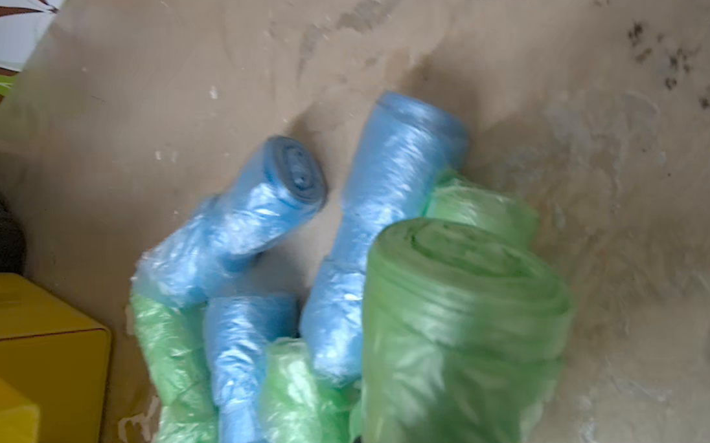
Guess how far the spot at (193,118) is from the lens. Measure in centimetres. approx. 30.7 cm
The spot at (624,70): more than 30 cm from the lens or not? no
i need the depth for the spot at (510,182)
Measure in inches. approx. 6.2 in
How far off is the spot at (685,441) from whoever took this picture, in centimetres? approx. 11.9 cm
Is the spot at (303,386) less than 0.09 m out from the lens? no
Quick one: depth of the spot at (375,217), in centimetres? approx. 16.0 cm
